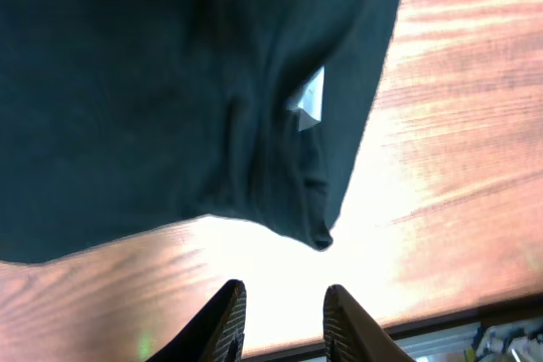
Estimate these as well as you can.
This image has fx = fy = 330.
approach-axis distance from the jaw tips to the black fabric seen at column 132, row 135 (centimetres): 11.1
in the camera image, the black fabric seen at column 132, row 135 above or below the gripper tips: above
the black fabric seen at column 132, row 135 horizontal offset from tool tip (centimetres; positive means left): +8.9
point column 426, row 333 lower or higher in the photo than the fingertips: lower
